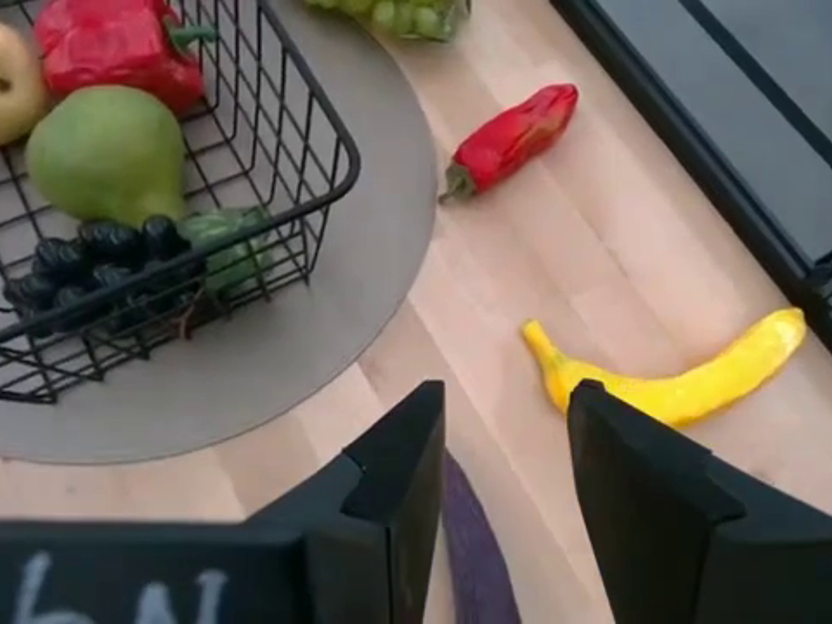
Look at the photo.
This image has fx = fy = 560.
Suppose a straight sweep across the picture passes the banana and then the loose red pepper seen at x=505, y=141. Does it end on the left or right side? Answer: Left
Suppose a check flags an error unless the banana sits right of the gripper from the camera's view. Would the check pass? Answer: Yes
